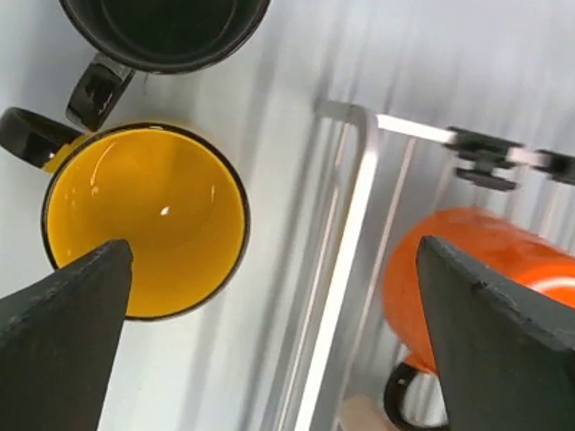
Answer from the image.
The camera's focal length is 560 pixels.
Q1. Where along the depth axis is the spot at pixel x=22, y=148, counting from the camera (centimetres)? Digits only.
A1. 23.4

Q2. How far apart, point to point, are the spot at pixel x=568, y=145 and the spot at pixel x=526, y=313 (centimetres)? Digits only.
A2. 30.9

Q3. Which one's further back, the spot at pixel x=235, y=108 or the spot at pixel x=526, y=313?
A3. spot at pixel x=235, y=108

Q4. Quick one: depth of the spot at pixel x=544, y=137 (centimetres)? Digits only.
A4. 35.6

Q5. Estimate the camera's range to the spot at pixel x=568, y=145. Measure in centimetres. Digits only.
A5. 36.1

